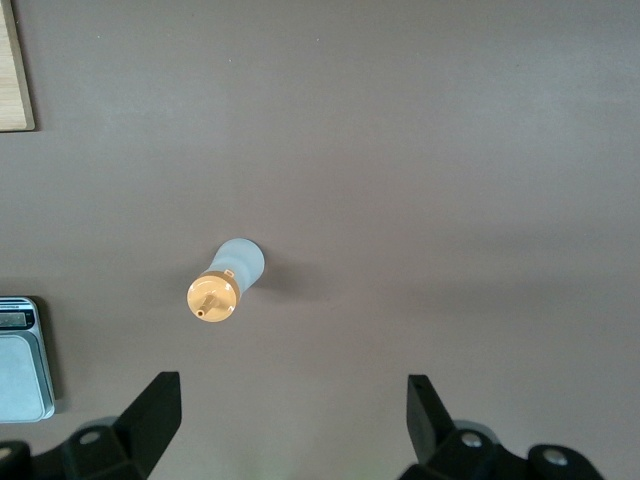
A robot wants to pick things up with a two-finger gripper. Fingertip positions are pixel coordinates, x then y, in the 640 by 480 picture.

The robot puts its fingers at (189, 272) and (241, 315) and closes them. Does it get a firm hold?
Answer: Yes

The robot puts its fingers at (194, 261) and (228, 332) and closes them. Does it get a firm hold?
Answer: Yes

